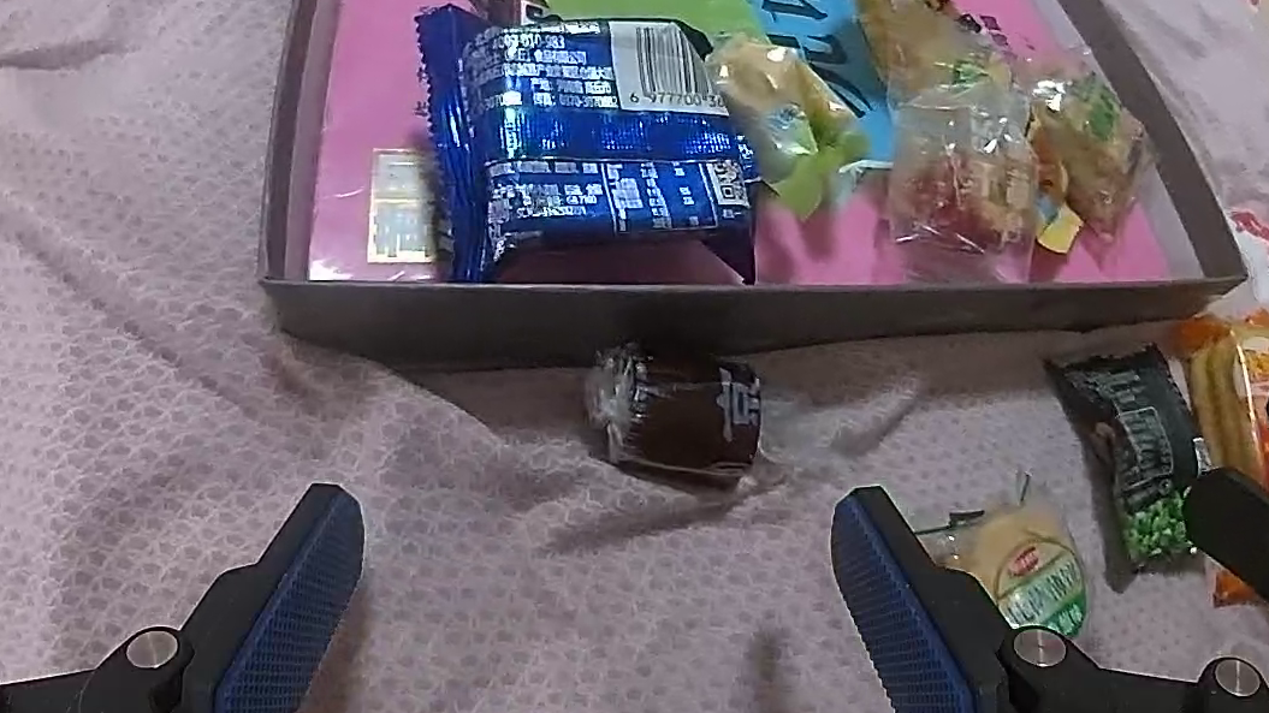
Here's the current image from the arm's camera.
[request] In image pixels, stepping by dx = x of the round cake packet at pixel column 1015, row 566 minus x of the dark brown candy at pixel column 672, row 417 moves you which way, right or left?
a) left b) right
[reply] b
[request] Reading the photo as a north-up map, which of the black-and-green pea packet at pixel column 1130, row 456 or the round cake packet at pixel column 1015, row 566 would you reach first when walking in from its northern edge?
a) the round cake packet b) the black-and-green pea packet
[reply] b
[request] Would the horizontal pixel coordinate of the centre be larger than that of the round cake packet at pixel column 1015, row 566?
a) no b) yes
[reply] a
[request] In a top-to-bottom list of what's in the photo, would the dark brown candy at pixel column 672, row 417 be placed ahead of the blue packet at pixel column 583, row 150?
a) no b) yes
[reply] a
